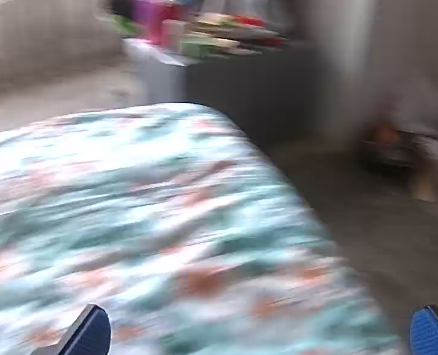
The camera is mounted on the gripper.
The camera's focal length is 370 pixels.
The camera sees the bed at column 87, row 261 at a depth of 32.1 centimeters.
The camera sees the spot at pixel column 334, row 14 at a depth of 127.9 centimeters.
The camera sees the spot at pixel column 412, row 157 at a depth of 123.3 centimeters.
The camera sees the spot at pixel column 390, row 62 at a depth of 132.4 centimeters.
The camera sees the spot at pixel column 262, row 179 at a depth of 42.0 centimeters.
The camera sees the spot at pixel column 277, row 221 at a depth of 35.3 centimeters.
